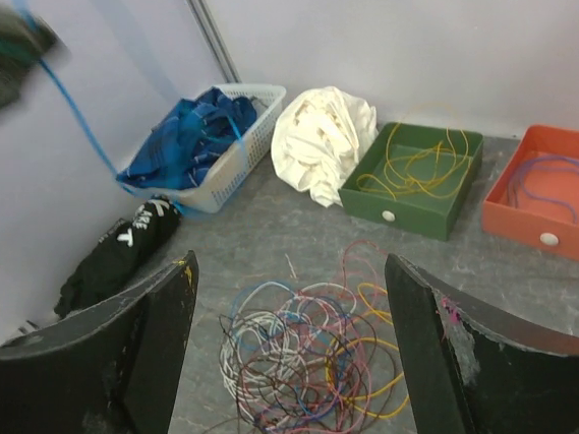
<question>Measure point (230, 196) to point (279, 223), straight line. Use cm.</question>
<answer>15.2 cm</answer>
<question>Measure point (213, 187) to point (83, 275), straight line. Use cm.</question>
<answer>30.4 cm</answer>
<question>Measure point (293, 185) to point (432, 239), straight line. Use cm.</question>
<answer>27.8 cm</answer>
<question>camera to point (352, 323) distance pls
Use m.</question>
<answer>0.578 m</answer>
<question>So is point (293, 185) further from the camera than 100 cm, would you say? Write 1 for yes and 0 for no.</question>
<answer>0</answer>
